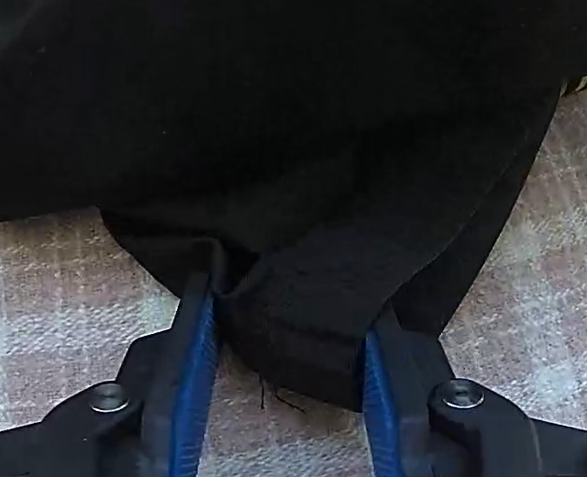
Point (513, 217) sits 15.3 cm from the camera.
Along the camera's viewing axis, point (200, 75) is 11.2 cm out.
The camera is separated from point (406, 186) by 12.6 cm.
Point (253, 50) appears at a camera distance of 10.9 cm.
The depth of point (334, 345) is 10.9 cm.
